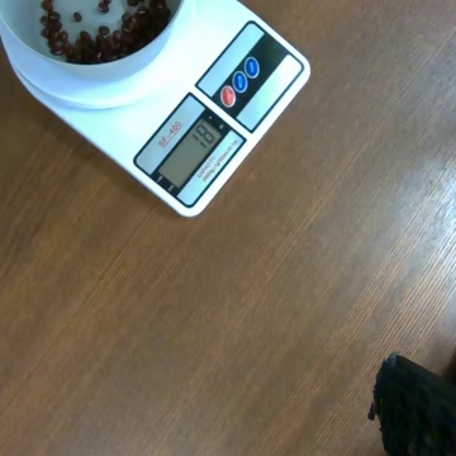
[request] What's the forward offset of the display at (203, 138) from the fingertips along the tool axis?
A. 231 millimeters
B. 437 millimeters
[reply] A
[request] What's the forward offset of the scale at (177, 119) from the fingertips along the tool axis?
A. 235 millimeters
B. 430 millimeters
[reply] A
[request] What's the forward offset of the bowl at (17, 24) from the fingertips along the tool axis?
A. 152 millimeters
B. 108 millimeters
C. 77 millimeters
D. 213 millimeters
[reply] D
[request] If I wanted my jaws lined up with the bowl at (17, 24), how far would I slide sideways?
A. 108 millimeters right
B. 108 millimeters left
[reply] B
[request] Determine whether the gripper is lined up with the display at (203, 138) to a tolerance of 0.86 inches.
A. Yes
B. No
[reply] A
